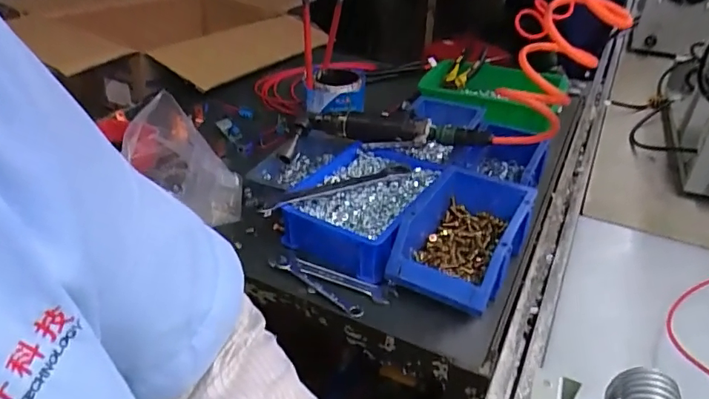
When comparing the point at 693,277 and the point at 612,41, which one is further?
the point at 612,41

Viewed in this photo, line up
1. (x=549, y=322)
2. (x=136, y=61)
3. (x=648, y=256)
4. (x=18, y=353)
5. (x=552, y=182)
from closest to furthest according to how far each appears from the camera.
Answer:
(x=18, y=353)
(x=549, y=322)
(x=648, y=256)
(x=552, y=182)
(x=136, y=61)

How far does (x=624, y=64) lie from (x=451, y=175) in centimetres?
86.7

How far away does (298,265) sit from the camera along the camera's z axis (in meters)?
0.582

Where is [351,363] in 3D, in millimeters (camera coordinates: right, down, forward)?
(-6, 308, 935)

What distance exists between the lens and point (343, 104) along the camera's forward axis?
77.2cm

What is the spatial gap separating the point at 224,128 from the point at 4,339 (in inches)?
27.55

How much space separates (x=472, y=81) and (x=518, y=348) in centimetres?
54.8

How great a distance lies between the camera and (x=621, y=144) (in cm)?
86.0

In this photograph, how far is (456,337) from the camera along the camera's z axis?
497 mm

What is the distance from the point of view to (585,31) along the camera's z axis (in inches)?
47.86

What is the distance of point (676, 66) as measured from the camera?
0.978 metres

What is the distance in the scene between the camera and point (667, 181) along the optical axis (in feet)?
2.483

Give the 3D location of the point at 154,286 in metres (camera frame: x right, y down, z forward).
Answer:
(-0.103, 0.045, 0.255)

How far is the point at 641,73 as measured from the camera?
1139 millimetres

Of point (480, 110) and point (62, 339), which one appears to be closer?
point (62, 339)

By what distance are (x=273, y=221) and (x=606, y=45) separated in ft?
3.444

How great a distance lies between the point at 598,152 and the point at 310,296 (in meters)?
0.586

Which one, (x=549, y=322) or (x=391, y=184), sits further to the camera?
(x=391, y=184)

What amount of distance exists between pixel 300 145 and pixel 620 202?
474 millimetres

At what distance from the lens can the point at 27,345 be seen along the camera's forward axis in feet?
0.592

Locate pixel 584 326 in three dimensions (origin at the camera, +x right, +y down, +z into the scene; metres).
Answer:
(0.240, 0.133, 0.519)

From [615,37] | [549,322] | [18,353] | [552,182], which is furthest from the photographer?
[615,37]
